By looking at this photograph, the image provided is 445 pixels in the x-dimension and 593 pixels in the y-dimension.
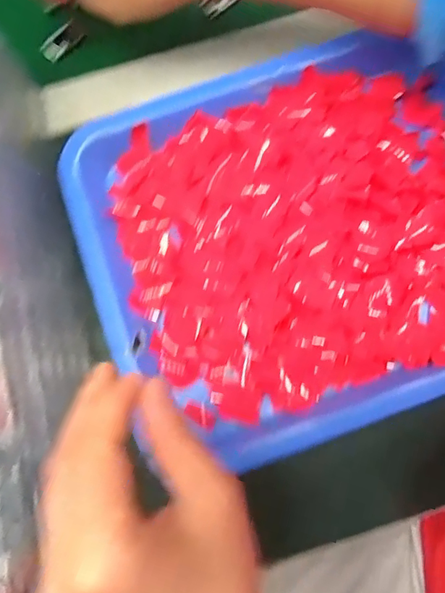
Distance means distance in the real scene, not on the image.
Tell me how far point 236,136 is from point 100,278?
0.464 feet

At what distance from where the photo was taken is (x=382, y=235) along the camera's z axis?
0.331 meters

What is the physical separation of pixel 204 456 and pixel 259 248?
167 millimetres

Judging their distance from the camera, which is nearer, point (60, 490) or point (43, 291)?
point (60, 490)

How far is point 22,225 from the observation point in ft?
1.061

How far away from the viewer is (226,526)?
20.3 cm

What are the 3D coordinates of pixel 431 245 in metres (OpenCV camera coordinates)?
(0.146, -0.036, 0.327)

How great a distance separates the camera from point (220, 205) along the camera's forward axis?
14.05 inches

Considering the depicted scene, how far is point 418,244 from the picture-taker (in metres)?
0.329

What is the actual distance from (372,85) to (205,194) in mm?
157

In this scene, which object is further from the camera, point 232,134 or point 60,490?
point 232,134

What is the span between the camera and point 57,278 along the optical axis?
334 mm

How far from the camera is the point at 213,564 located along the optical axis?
19.2 centimetres

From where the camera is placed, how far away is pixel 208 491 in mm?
205

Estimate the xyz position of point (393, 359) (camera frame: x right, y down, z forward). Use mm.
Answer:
(118, 43, 330)

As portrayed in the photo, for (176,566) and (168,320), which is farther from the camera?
(168,320)

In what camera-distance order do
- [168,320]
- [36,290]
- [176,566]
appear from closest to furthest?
[176,566]
[36,290]
[168,320]

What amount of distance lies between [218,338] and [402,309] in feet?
0.427

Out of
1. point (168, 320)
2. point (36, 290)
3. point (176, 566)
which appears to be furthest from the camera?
point (168, 320)

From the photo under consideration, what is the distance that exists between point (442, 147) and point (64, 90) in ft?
0.983

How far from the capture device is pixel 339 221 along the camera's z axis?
1.090 ft

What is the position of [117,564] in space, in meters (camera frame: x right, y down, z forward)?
(-0.033, 0.086, 0.167)
